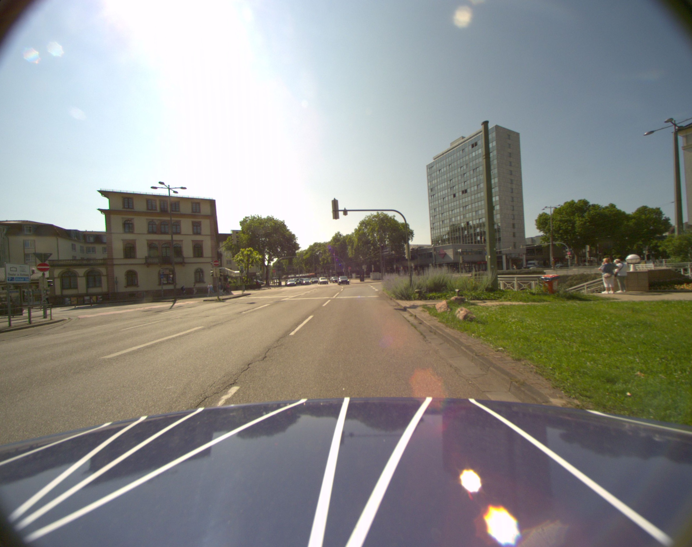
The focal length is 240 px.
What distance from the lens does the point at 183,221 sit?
3933 cm

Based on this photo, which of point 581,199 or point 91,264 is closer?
point 91,264

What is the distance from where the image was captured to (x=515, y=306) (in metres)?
9.13

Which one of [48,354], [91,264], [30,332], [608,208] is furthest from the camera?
[608,208]

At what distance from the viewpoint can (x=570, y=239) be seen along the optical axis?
2921 inches

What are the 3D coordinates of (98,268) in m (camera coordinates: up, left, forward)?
(1.16, 36.03, 35.13)

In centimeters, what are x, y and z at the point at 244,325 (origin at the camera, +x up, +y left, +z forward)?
(-176, 371, 876)

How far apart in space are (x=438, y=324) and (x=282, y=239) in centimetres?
6605

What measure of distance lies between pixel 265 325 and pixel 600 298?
1281cm

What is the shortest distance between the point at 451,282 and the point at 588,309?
6639mm

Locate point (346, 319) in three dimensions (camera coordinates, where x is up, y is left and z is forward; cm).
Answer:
(-161, 5, 899)

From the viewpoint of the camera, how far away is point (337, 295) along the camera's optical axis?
19960 millimetres

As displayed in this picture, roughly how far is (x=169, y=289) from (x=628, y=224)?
412 feet

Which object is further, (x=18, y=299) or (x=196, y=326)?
(x=18, y=299)

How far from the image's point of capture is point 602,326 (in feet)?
16.2

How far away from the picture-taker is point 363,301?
1488 centimetres

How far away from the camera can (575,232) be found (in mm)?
73817

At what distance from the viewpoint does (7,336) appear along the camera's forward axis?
10.7 metres

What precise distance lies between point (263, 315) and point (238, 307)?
17.7ft

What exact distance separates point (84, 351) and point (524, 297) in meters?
14.9

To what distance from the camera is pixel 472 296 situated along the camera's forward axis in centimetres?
1072

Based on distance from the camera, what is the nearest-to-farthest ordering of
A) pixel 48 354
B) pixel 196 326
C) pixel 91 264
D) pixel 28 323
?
pixel 48 354 → pixel 196 326 → pixel 28 323 → pixel 91 264
